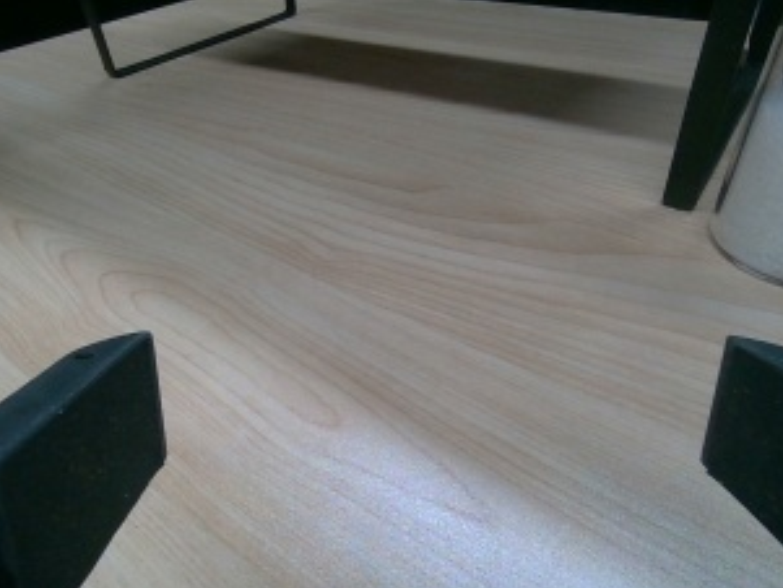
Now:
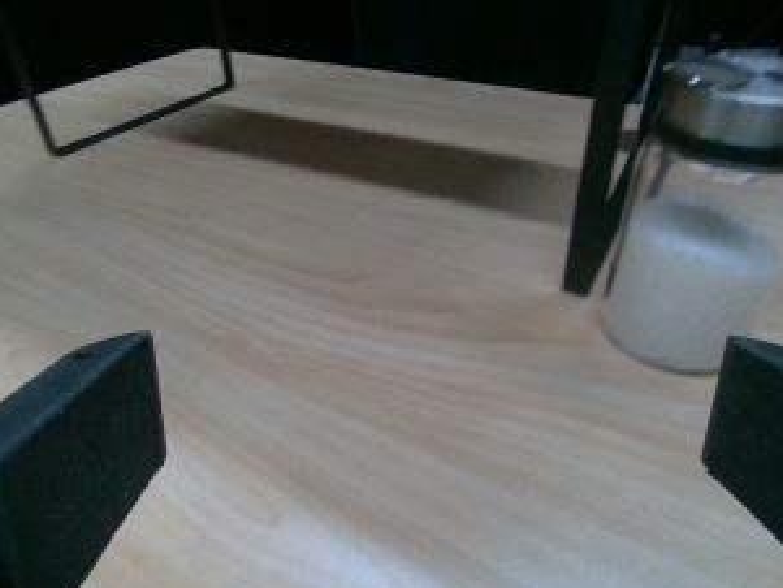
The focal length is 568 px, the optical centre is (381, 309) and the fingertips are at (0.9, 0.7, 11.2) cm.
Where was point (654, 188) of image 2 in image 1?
out of view
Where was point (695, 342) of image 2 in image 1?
out of view
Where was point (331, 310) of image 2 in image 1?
[398, 220]
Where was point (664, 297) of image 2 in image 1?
out of view
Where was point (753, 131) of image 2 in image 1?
out of view
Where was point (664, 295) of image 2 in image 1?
out of view
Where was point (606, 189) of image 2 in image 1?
[720, 107]
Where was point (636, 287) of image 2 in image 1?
[764, 185]
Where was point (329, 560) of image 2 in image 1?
[396, 467]
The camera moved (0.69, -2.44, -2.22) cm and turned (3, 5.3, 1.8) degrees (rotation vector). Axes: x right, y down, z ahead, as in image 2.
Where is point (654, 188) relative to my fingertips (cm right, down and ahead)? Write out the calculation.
Same point in image 1: out of view, so can't triangulate
Estimated depth: about 19.6 cm
Right of the camera = (x - centre x) * depth / focal length = (654 - 381) * 19.6 / 568 = 9.4 cm
Down from the camera = (y - centre y) * depth / focal length = (188 - 309) * 19.6 / 568 = -4.2 cm
Offset = (right, down, depth) - fingertips = (9.4, -4.2, 19.6) - (0.9, 0.7, 11.2) = (8.5, -4.9, 8.4) cm
Between the fingers? no
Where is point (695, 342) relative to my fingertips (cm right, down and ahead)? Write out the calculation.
Same point in image 1: out of view, so can't triangulate
Estimated depth: about 20.5 cm
Right of the camera = (x - centre x) * depth / focal length = (695 - 381) * 20.5 / 568 = 11.3 cm
Down from the camera = (y - centre y) * depth / focal length = (342 - 309) * 20.5 / 568 = 1.2 cm
Offset = (right, down, depth) - fingertips = (11.3, 1.2, 20.5) - (0.9, 0.7, 11.2) = (10.4, 0.5, 9.3) cm
Between the fingers? no
